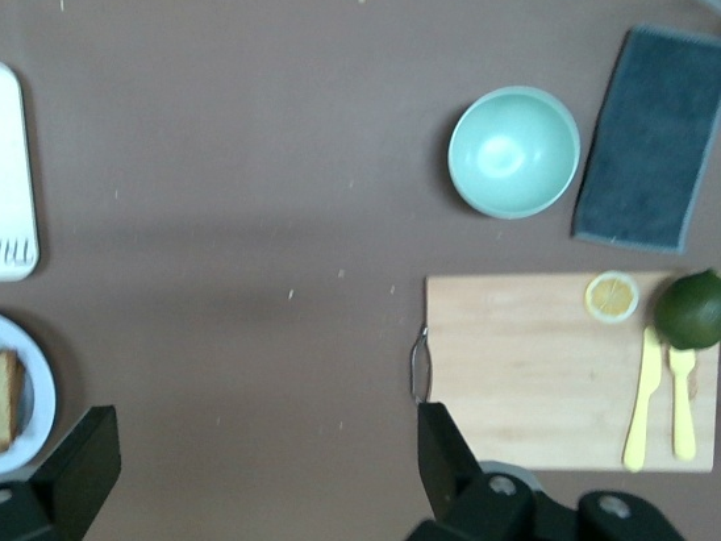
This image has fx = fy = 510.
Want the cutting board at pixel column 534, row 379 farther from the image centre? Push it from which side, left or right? left
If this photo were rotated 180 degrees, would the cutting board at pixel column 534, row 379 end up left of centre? yes
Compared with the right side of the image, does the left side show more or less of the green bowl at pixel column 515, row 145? less
